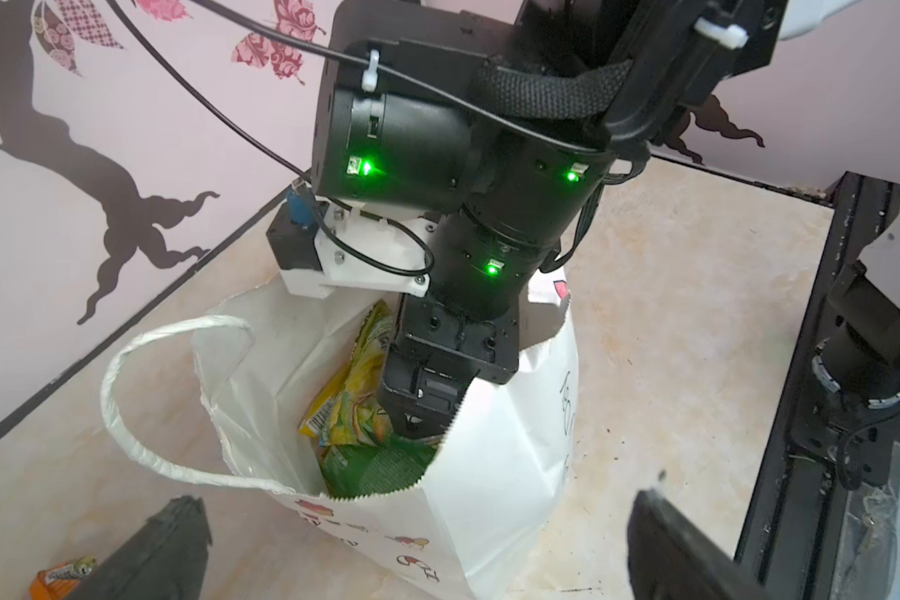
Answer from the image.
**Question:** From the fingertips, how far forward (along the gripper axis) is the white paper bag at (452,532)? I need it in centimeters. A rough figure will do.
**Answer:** Still 9 centimeters.

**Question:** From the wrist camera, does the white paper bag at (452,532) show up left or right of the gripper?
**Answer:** I'd say right.

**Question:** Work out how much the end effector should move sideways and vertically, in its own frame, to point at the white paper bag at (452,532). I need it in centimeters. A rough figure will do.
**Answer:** Move 2 centimeters right and 14 centimeters down.

